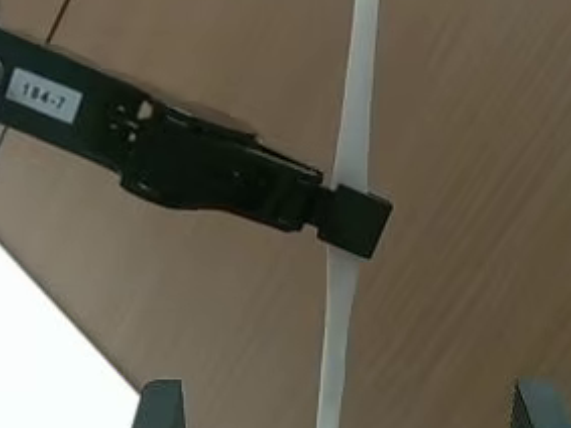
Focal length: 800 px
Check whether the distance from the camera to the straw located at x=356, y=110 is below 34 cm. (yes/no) yes
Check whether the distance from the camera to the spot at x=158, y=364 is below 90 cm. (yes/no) yes
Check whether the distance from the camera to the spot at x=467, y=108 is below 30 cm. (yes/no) no
